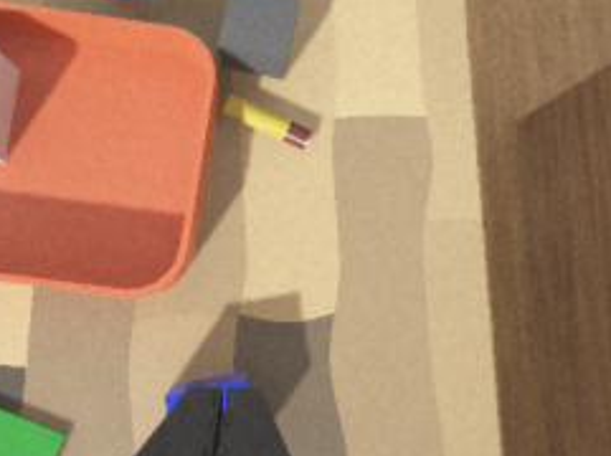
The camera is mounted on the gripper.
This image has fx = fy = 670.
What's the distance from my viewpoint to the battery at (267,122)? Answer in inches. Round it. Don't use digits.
thirteen inches

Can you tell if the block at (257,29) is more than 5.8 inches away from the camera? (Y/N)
Y

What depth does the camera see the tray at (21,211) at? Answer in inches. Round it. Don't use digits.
twelve inches

